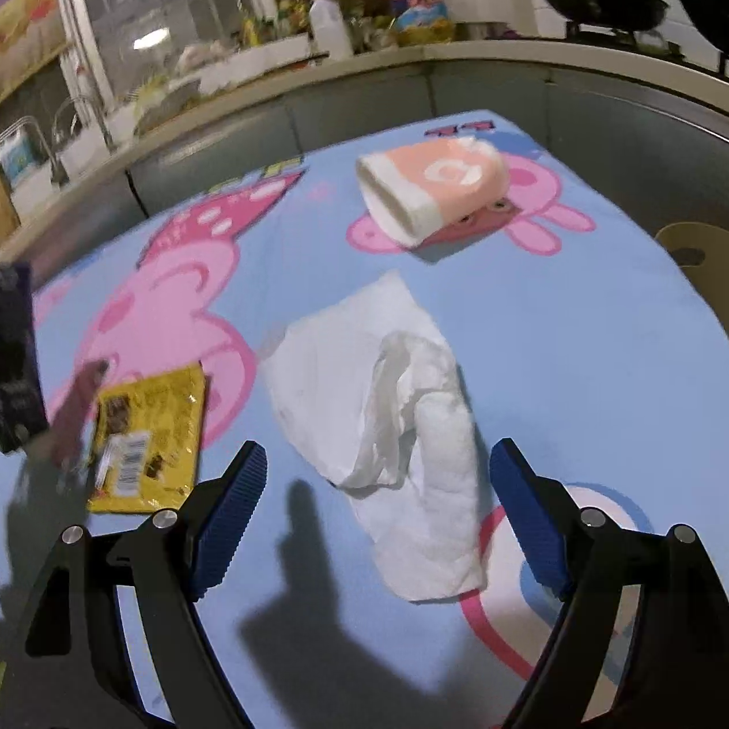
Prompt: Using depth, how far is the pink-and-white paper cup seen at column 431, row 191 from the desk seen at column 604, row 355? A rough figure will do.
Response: 0.13 meters

